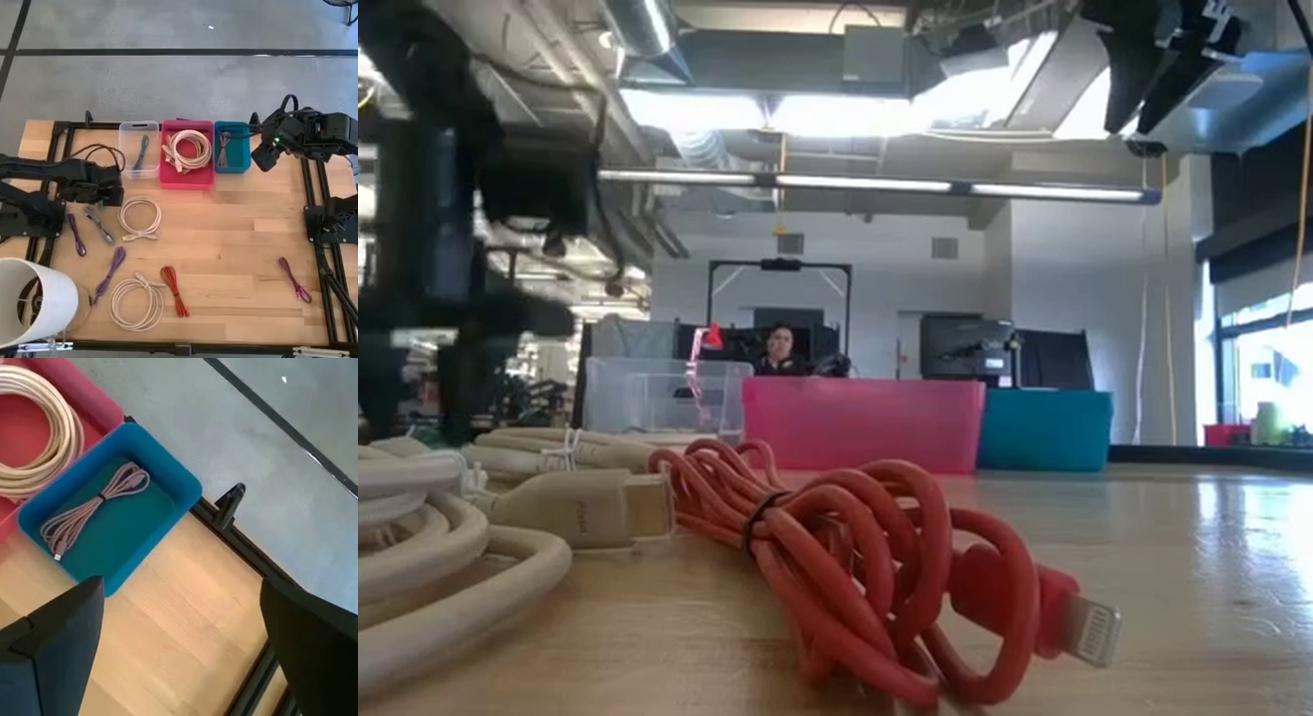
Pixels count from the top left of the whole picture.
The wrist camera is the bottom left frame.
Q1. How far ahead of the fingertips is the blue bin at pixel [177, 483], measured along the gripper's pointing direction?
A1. About 0.307 m, forward only.

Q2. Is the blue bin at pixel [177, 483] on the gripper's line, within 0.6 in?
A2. No

